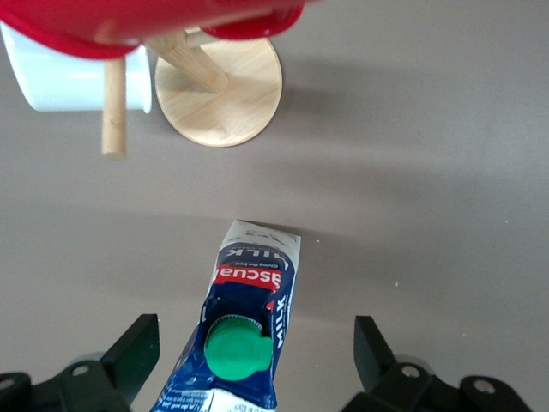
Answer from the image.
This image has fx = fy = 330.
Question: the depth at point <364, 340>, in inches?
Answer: about 5.1 inches

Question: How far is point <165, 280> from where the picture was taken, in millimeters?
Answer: about 375 millimeters

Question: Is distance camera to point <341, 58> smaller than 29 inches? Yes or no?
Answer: yes

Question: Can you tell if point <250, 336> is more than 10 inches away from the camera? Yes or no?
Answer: no

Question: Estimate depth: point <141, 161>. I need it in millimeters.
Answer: about 351 millimeters

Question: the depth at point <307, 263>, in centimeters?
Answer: about 36.5 centimeters

